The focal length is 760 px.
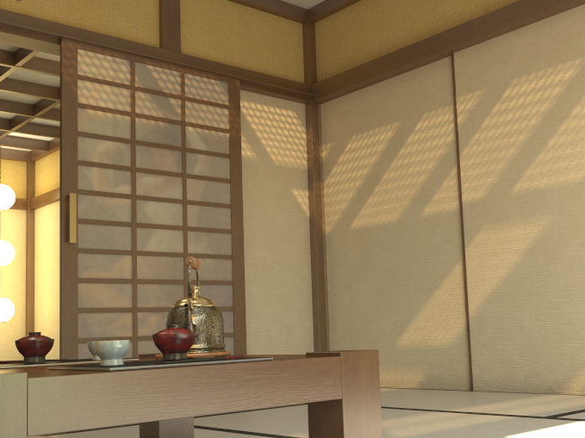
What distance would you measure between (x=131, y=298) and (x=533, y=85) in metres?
2.81

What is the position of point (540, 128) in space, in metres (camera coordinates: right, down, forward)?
(1.49, -0.54, 4.52)

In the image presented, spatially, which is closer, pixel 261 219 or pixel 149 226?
pixel 149 226

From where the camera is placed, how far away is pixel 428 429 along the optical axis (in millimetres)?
2962

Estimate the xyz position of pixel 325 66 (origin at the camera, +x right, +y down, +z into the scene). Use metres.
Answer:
(0.26, -1.21, 6.11)

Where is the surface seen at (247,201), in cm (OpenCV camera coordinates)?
(-33, -13, 566)

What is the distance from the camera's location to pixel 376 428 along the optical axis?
6.08 ft

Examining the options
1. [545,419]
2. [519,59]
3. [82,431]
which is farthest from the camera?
[519,59]

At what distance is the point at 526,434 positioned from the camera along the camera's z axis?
2.72m

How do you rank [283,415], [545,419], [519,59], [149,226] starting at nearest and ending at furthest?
1. [545,419]
2. [283,415]
3. [519,59]
4. [149,226]

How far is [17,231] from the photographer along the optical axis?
416 inches

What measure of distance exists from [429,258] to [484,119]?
100 centimetres

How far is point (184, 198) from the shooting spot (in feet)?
17.0

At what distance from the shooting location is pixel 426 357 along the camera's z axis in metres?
5.12

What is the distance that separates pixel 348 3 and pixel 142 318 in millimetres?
2850

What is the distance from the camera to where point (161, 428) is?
2.45 meters

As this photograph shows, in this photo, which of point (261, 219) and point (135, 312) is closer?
point (135, 312)

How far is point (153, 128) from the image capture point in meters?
5.13

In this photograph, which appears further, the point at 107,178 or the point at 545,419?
the point at 107,178

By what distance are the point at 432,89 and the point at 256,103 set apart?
1.36 m

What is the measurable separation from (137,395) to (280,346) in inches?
167

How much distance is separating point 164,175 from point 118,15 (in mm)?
1105

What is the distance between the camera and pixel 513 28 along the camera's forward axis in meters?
4.70
